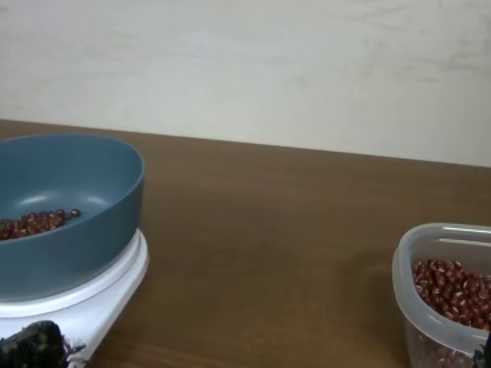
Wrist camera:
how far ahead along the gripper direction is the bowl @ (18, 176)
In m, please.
0.276 meters.
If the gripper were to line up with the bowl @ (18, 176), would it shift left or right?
Left.
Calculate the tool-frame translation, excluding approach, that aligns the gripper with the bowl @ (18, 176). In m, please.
Left 0.230 meters; down 0.077 meters.
